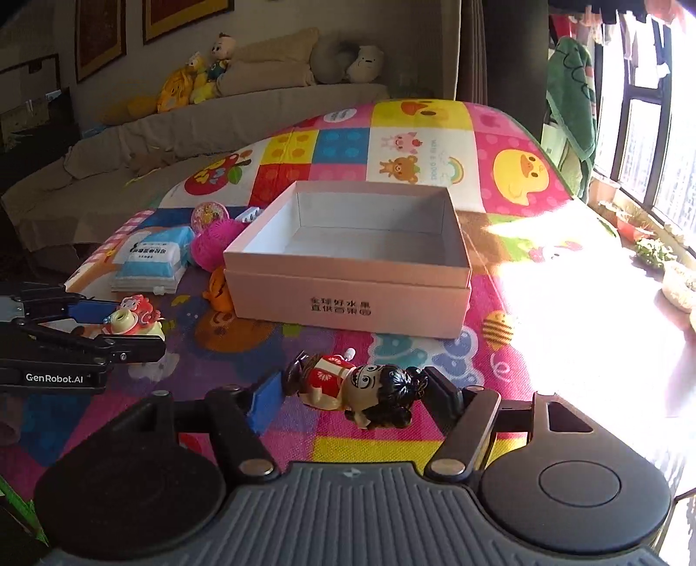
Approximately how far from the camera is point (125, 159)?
56.73 inches

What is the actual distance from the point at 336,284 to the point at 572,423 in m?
0.199

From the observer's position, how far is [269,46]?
1.133m

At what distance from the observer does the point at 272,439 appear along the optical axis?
0.193 metres

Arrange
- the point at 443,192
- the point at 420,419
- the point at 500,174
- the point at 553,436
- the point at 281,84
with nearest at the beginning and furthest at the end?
the point at 553,436, the point at 420,419, the point at 443,192, the point at 500,174, the point at 281,84

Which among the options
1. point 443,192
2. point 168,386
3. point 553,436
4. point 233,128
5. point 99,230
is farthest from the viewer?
point 233,128

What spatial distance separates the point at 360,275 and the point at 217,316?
0.487ft

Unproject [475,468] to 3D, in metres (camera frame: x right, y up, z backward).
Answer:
(0.026, -0.036, -0.058)

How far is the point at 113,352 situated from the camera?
0.132 meters

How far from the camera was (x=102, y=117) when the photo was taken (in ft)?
4.457

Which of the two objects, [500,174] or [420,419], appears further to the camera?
[500,174]

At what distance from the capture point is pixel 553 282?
33.1 cm

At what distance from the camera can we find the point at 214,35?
1177 millimetres

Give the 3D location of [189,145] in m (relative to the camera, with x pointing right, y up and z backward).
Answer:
(-0.799, 0.737, -1.332)

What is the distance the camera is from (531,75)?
0.809 m

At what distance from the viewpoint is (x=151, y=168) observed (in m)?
1.266

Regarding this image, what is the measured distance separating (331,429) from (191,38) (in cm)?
200.0

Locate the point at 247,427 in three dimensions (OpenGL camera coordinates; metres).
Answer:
(-0.025, -0.032, -0.071)

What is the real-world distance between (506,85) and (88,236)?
1.686m

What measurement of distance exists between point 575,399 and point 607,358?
0.073m

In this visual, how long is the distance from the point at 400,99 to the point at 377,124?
152mm

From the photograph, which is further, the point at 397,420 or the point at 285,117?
the point at 285,117

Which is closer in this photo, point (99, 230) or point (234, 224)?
point (234, 224)
